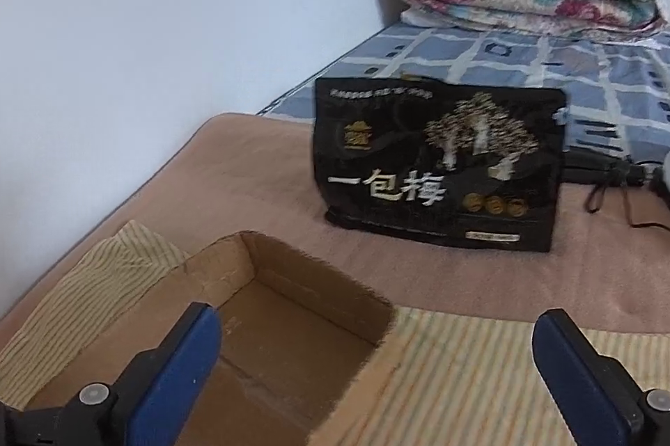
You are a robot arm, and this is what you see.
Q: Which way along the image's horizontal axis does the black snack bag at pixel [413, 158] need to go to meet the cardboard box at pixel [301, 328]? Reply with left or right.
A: left
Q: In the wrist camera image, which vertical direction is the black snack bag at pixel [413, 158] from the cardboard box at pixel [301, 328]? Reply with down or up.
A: up
